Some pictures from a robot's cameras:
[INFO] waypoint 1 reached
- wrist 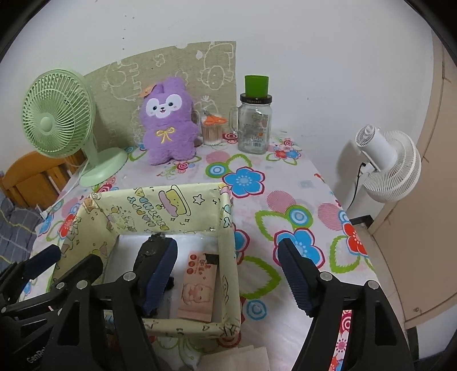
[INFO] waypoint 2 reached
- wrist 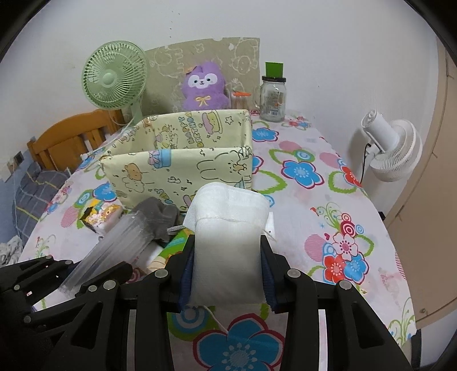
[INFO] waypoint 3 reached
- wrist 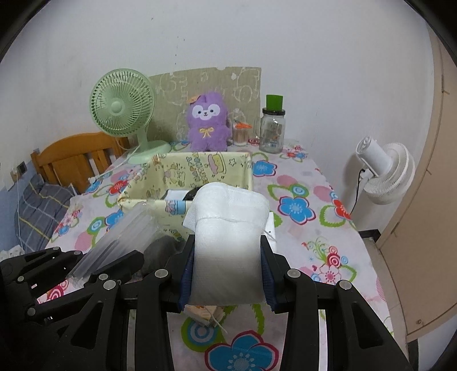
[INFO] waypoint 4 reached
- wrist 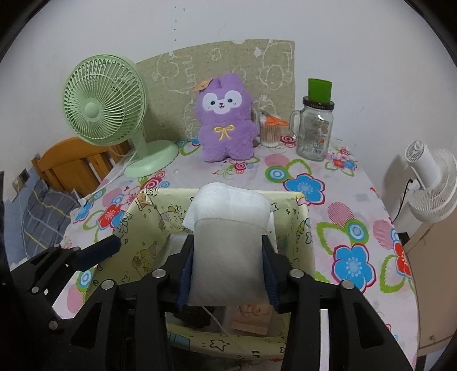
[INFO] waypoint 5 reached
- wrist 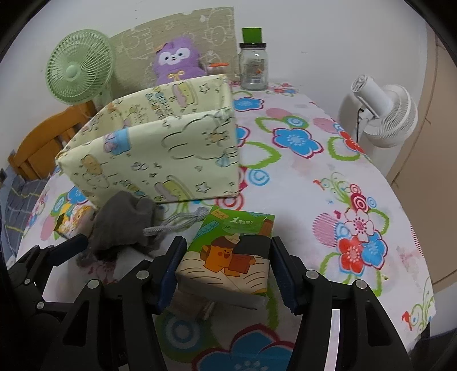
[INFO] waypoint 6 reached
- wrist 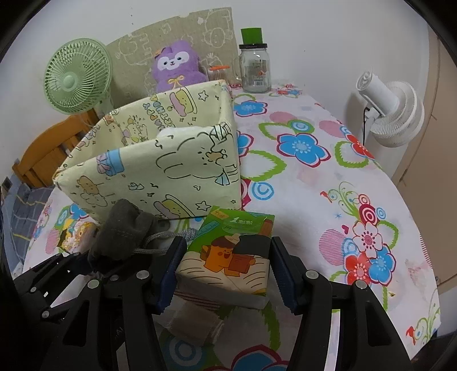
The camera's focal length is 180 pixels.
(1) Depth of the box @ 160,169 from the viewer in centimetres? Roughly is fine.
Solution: About 12 centimeters
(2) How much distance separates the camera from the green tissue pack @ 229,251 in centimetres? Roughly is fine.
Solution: About 10 centimeters
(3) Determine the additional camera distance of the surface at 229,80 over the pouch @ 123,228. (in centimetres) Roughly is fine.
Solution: About 32 centimeters
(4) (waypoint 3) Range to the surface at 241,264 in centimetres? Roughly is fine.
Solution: About 10 centimeters
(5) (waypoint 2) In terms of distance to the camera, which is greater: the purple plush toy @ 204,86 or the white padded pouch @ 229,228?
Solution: The purple plush toy
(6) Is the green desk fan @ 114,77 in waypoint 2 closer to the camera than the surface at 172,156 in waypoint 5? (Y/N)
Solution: N
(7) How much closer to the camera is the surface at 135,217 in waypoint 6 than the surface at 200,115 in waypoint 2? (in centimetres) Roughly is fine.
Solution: 14 centimeters
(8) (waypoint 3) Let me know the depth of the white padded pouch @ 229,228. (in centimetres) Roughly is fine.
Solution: About 11 centimeters
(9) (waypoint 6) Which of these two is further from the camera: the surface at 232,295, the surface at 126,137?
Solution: The surface at 126,137
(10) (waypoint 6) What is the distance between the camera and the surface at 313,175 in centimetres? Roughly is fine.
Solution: About 20 centimeters
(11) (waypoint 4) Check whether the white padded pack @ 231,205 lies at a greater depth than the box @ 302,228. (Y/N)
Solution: N
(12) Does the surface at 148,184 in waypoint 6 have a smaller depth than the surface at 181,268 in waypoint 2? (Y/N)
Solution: N
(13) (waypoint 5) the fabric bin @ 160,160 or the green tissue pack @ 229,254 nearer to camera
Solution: The green tissue pack
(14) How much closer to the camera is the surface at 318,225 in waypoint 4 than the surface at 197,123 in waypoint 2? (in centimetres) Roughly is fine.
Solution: 4 centimeters
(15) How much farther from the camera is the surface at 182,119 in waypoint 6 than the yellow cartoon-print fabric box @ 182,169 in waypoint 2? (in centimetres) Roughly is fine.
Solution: 5 centimeters
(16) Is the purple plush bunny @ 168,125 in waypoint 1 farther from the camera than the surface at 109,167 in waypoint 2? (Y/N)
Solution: Y
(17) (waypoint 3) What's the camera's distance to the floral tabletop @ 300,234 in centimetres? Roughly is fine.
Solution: About 29 centimeters
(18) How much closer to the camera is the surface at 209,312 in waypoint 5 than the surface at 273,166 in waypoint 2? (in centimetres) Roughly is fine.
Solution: 20 centimeters
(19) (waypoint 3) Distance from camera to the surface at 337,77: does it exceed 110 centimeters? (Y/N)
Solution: N
